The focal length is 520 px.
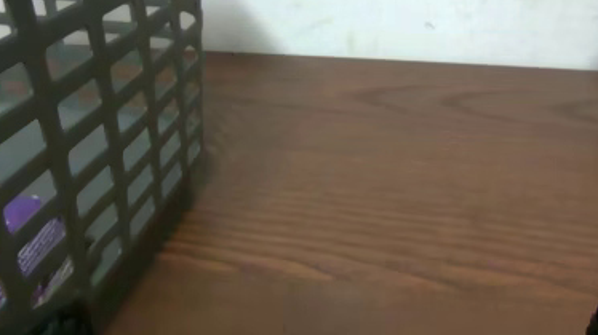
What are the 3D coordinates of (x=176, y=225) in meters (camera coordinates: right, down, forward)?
(-0.085, 0.040, 0.373)

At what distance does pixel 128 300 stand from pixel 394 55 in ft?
1.32

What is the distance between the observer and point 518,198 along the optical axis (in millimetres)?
383

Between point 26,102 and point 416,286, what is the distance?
233 millimetres

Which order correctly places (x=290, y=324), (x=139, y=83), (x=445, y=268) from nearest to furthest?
1. (x=139, y=83)
2. (x=290, y=324)
3. (x=445, y=268)

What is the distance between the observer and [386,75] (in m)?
0.56

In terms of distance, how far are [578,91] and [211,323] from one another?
439 millimetres

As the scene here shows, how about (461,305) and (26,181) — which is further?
(461,305)

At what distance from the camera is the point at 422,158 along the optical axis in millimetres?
429

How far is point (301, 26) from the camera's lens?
59.0cm

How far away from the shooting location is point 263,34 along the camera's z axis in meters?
0.60

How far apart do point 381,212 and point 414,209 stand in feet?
0.08

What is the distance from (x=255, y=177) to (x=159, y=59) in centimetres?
15.6

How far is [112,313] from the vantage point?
31.2 cm

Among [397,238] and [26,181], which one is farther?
[397,238]

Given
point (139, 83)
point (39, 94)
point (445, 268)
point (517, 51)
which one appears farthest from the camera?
point (517, 51)

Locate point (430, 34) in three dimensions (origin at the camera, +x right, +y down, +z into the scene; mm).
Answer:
(149, -151, 571)

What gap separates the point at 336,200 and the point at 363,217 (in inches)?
1.11

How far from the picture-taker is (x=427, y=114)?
48.9cm

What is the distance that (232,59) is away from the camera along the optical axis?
0.61 metres

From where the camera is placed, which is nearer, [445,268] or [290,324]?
[290,324]

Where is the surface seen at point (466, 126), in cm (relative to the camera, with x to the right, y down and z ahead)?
(15.5, -3.8, 47.0)

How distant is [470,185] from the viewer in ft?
1.30
